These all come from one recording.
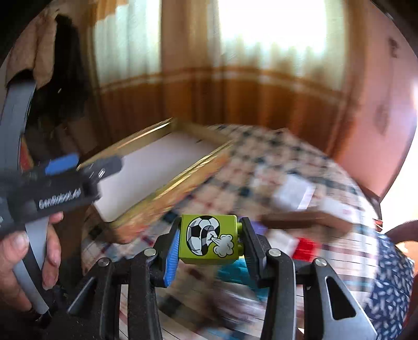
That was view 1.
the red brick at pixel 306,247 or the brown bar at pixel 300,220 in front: the red brick
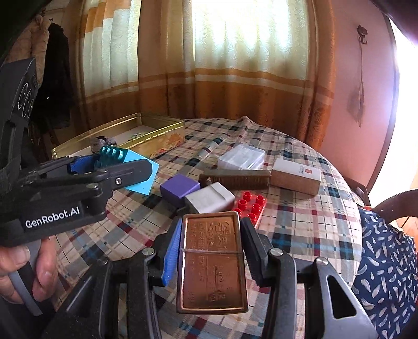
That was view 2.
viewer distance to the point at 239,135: 38 centimetres
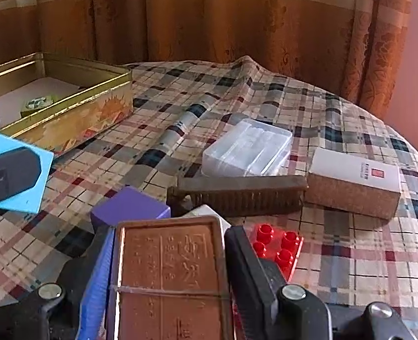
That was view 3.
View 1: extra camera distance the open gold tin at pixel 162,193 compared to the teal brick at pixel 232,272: 7 centimetres
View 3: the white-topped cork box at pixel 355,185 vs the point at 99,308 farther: the white-topped cork box at pixel 355,185
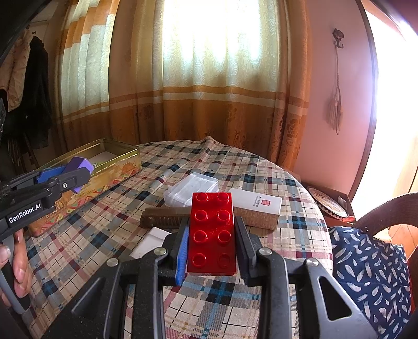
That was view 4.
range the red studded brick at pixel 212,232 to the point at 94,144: 45 centimetres
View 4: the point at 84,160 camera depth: 14 centimetres
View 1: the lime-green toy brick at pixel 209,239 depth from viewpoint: 10 centimetres
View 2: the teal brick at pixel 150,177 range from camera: 14 centimetres
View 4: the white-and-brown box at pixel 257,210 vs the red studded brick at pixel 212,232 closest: the red studded brick
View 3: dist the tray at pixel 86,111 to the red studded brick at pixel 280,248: 22 centimetres
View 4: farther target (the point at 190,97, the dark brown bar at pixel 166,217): the point at 190,97
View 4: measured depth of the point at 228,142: 67 centimetres
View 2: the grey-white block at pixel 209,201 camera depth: 17 centimetres
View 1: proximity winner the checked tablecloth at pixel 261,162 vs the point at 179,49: the checked tablecloth at pixel 261,162
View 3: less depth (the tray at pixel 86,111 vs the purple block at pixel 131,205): the purple block
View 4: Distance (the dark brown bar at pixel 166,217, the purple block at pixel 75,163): 13 centimetres
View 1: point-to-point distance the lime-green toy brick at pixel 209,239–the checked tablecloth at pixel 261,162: 28 centimetres
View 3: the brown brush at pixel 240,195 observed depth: 20 centimetres
